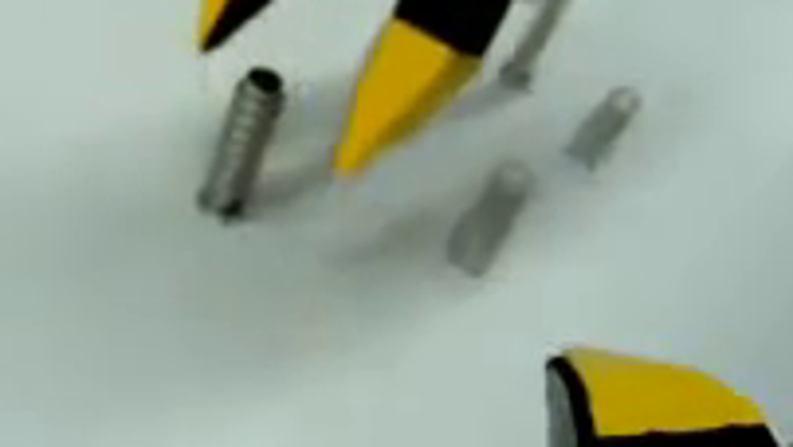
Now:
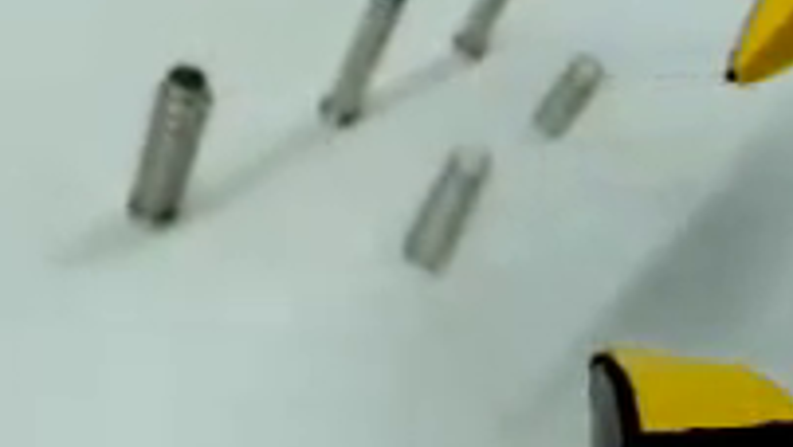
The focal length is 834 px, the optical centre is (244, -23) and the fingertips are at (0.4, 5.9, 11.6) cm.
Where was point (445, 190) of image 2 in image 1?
[488, 205]
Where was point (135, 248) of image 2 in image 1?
[195, 241]
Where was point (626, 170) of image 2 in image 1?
[662, 193]
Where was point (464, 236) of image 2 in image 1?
[505, 249]
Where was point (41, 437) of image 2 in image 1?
[94, 414]
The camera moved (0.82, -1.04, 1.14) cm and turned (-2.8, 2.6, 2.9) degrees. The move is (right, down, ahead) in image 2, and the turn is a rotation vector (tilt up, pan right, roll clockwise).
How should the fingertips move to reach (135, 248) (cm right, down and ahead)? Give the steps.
Match in image 1: (195, 241)
Lens distortion: small
Corrected for the turn = (195, 241) rotated by (2.8, -2.6, -2.9) degrees = (170, 201)
Shift in y = 201 - 248 = -47 px
Pixels from centre = 201 - (-23) = 224 px
Depth = (focal length * move down - pixels from centre * move ahead) / shift = (834 * (-1.04) - 224 * 1.14) / (-47) = (-867.36 - 255.36) / (-47) = -1122.72 / (-47) = 23.9 cm
Right of the camera ≈ -3.3 cm
Down from the camera ≈ 8.1 cm
From the fingertips = (right, down, depth) - fingertips = (-3.3, 8.1, 23.9) - (0.4, 5.9, 11.6) = (-3.7, 2.2, 12.3) cm
Between the fingers? no
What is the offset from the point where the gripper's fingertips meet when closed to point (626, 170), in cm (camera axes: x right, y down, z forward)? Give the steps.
Match in image 1: (662, 193)
Lens distortion: too large to triangulate
Depth by eye ≈ 31.2 cm
Right of the camera ≈ 15.7 cm
Down from the camera ≈ 8.0 cm
From the fingertips = (right, down, depth) - fingertips = (15.7, 8.0, 31.2) - (0.4, 5.9, 11.6) = (15.3, 2.1, 19.6) cm
Between the fingers? no
